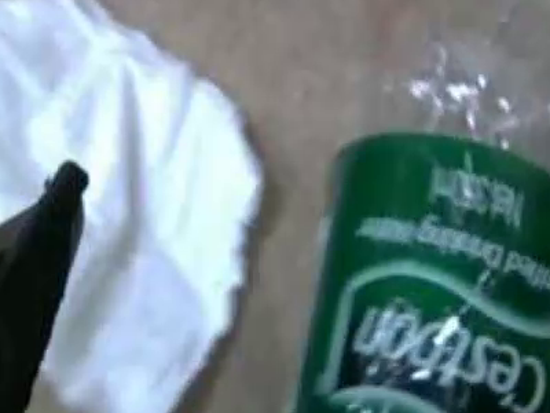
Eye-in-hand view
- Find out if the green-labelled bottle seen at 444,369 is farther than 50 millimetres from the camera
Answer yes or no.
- Yes
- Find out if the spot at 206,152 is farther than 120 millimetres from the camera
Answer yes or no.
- Yes
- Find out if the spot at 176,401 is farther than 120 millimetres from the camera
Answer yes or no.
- Yes
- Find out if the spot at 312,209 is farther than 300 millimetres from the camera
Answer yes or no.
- No
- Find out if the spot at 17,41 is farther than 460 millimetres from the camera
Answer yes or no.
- No
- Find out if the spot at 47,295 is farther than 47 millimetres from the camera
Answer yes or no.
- Yes
